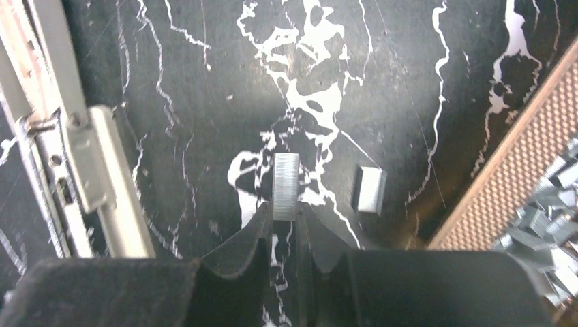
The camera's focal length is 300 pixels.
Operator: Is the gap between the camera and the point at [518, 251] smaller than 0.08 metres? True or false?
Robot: False.
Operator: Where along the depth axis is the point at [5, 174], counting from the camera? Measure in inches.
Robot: 6.1 inches.
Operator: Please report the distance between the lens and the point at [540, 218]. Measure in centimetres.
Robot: 15.3 centimetres.
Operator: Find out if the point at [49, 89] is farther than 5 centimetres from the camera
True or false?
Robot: True.
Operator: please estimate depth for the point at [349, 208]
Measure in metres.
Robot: 0.160 metres.
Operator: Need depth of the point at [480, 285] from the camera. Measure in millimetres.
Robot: 42 millimetres.
